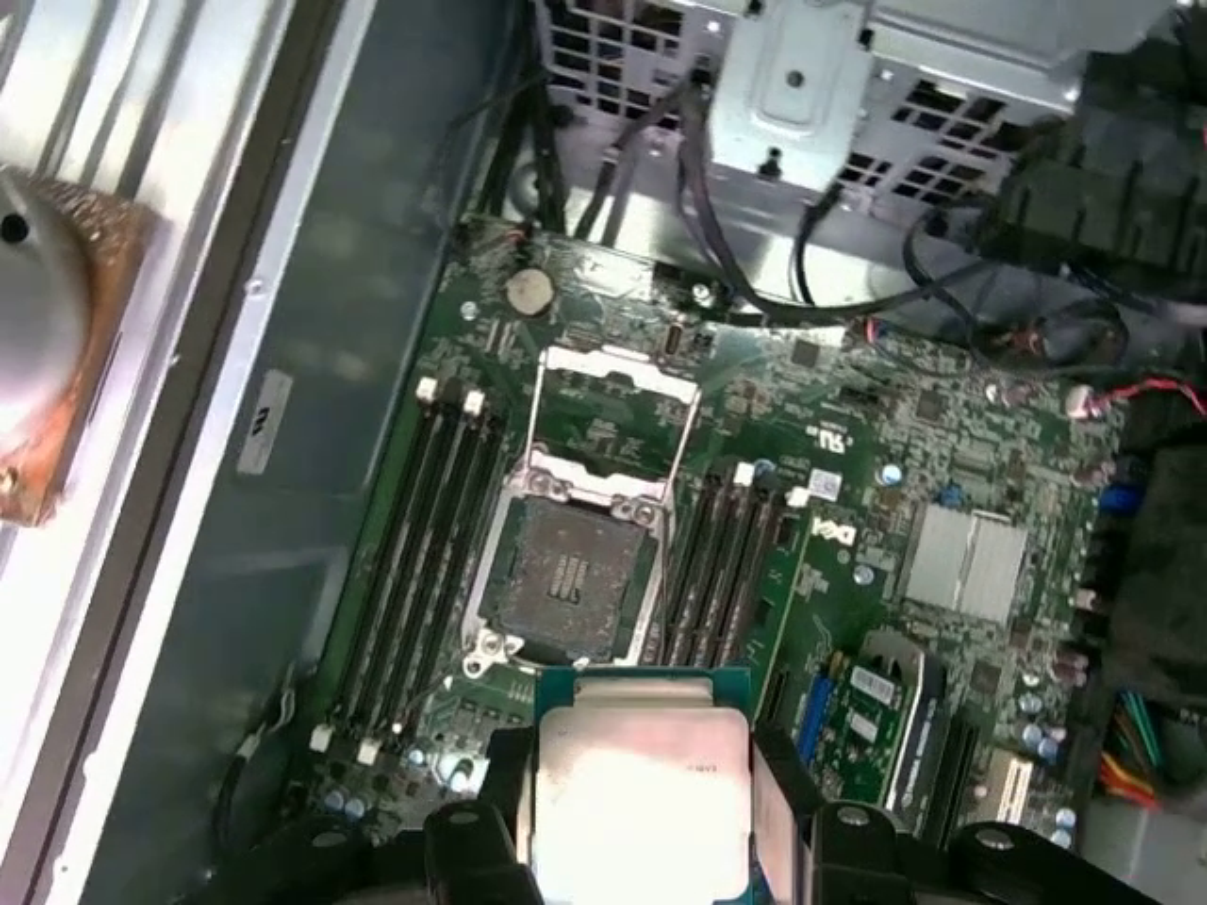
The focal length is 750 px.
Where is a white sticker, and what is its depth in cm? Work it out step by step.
Position in the image: (266, 419)
Endpoints: (249, 473), (281, 373)
Apparent size = √((281 − 249)² + (473 − 373)²) = 105 px
Real size ≈ 3.0 cm
Distance from the camera = focal length × real size / apparent size = 750 × 3.0 / 105 = 21.4 cm
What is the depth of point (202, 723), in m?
0.227
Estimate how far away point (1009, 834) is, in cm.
10.4
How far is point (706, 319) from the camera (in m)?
0.327
